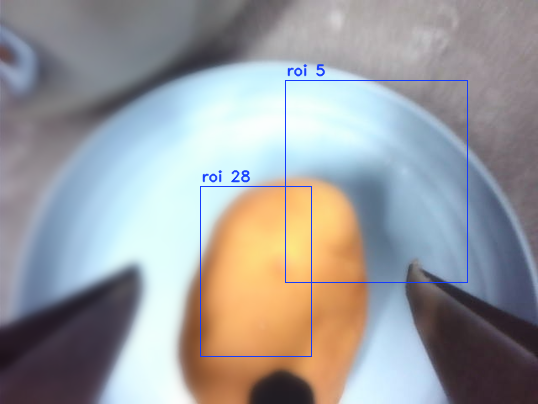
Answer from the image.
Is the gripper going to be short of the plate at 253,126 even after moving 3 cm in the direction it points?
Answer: Yes
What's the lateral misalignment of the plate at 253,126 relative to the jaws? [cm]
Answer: 1.0 cm left
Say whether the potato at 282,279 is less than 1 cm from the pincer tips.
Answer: No
